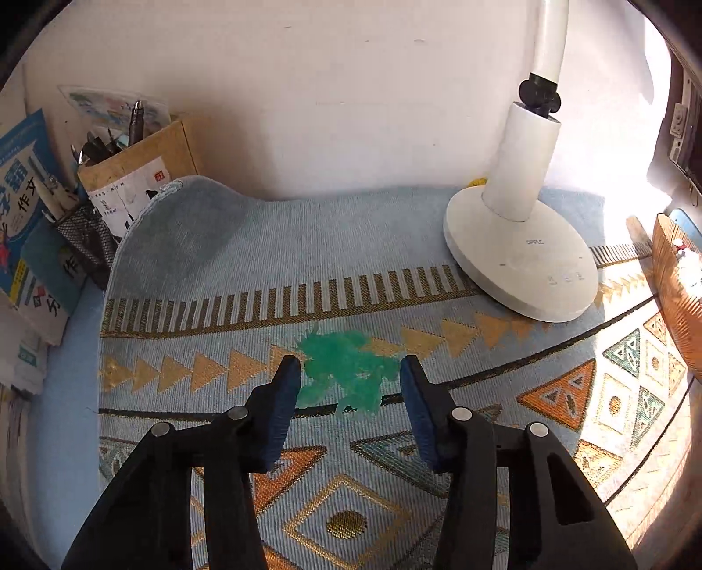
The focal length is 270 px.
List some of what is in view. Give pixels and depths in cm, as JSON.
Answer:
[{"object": "green toy", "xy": [346, 370], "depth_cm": 14.6}, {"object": "patterned desk mat", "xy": [438, 307], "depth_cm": 16.9}]

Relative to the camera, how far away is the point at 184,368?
0.477ft

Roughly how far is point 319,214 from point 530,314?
0.607 feet

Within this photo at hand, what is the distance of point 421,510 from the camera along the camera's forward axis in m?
0.097

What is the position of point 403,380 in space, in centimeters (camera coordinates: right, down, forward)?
(2.3, 3.6, 10.6)

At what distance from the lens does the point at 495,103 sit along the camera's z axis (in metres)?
0.180

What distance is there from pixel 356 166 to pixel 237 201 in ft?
0.368

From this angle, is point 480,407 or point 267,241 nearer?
point 480,407

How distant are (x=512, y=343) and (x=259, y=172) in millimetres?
246

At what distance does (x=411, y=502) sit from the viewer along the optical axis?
10.0 cm

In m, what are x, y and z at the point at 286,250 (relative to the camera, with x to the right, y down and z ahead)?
(-0.047, -0.033, 0.203)

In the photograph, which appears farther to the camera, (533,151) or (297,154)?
(297,154)

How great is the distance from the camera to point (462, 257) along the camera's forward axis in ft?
0.579

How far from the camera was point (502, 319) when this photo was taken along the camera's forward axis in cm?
16.0

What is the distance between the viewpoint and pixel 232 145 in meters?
0.193

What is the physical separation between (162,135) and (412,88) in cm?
19.3

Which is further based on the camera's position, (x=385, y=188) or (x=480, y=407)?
(x=385, y=188)

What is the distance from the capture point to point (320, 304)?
0.173 meters
